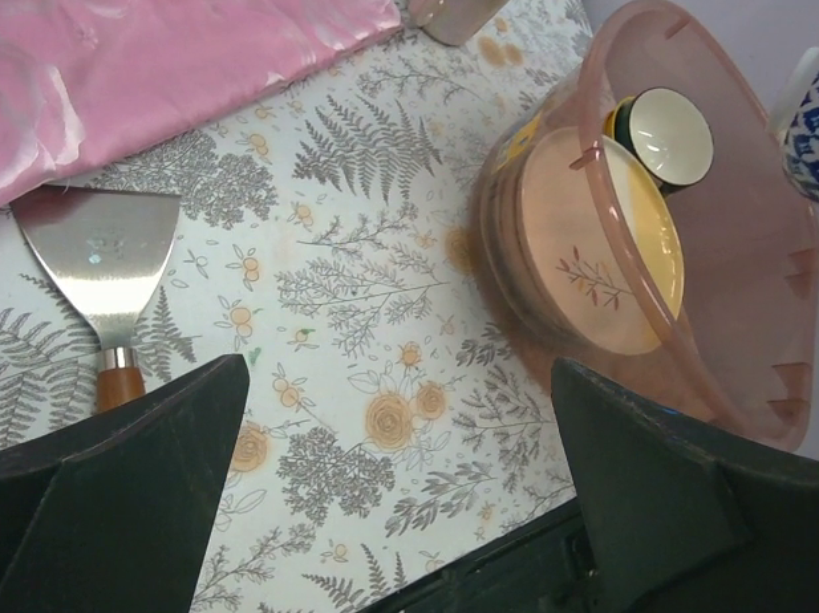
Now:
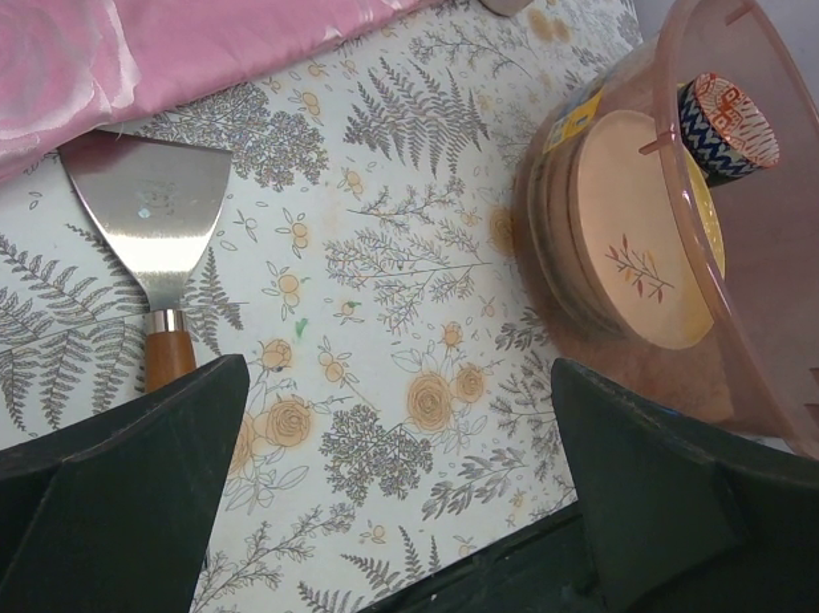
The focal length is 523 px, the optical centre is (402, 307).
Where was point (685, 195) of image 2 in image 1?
[611, 209]
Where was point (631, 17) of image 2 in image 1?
[586, 36]
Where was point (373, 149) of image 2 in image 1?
[323, 182]
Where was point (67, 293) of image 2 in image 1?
[21, 338]
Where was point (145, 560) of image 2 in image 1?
on the gripper
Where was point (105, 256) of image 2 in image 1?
[58, 302]
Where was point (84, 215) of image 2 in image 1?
[36, 265]
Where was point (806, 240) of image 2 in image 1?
[768, 239]
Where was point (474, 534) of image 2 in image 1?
[441, 548]
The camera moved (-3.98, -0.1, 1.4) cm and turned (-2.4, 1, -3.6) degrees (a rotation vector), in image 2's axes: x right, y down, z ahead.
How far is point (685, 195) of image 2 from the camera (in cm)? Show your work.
Match in image 1: (611, 209)
Lens distortion: small
With the camera's turn undone = (611, 209) rotated by (2.4, -1, 3.6) degrees = (609, 200)
Disparity in x = 609 - 685 = -76 px
Pixels from centre = 609 - 402 = 207 px
Depth = (focal length · move right - pixels from centre · move ahead) / disparity = (523 · (-3.98) - 207 · 1.4) / (-76) = (-2081.54 - 289.8) / (-76) = -2371.34 / (-76) = 31.2 cm
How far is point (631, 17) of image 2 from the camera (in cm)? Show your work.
Match in image 1: (586, 36)
Lens distortion: small
With the camera's turn undone = (586, 36) rotated by (2.4, -1, 3.6) degrees = (597, 22)
Disparity in x = 597 - 631 = -34 px
Pixels from centre = 597 - 402 = 195 px
Depth = (focal length · move right - pixels from centre · move ahead) / disparity = (523 · (-3.98) - 195 · 1.4) / (-34) = (-2081.54 - 273) / (-34) = -2354.54 / (-34) = 69.3 cm
